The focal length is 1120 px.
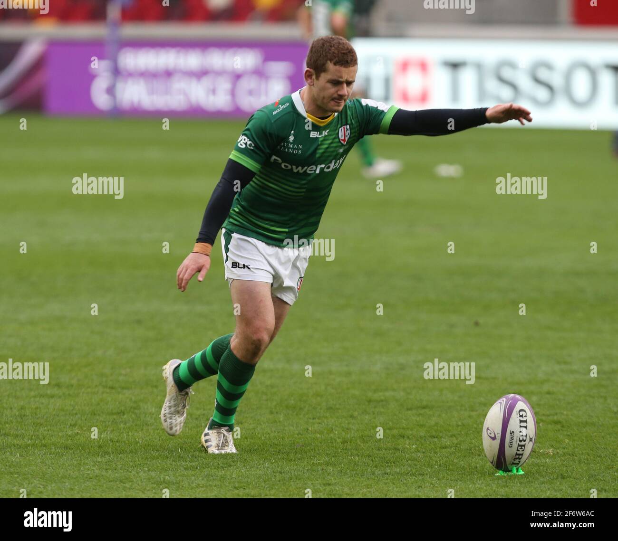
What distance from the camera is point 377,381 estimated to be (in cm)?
687

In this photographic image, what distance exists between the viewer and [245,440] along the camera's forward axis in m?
5.62

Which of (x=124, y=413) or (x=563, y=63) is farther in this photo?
(x=563, y=63)

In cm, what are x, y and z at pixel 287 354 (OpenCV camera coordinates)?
(-15, 57, 754)

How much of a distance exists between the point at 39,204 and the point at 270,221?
356 inches

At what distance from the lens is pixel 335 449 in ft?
17.9

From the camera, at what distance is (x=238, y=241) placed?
210 inches

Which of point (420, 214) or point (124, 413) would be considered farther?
point (420, 214)

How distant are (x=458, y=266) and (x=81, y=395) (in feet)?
16.5

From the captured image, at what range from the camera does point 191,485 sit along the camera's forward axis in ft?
15.7

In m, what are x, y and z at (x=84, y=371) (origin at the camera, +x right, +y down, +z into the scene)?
(-1.39, 0.62, 6.95)

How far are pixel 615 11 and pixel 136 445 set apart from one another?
22.3 metres

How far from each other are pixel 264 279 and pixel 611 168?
13.6 metres

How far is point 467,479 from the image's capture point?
16.2 ft

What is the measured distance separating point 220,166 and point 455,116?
12.3m

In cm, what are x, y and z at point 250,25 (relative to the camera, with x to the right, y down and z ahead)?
(-136, -571, 2614)

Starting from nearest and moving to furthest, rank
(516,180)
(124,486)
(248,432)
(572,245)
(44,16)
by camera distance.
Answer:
(124,486)
(248,432)
(572,245)
(516,180)
(44,16)

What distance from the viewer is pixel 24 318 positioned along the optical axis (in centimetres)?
841

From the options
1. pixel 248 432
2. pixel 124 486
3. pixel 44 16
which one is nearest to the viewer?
pixel 124 486

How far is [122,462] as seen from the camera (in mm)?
5145

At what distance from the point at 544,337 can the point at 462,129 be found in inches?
114

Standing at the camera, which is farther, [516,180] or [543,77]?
[543,77]

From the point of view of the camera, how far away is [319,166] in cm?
528
